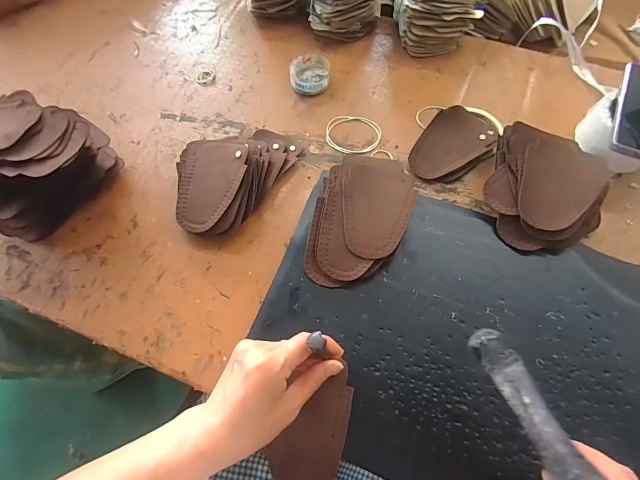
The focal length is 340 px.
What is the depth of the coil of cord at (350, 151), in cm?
51.4
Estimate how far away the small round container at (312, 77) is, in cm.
55.6
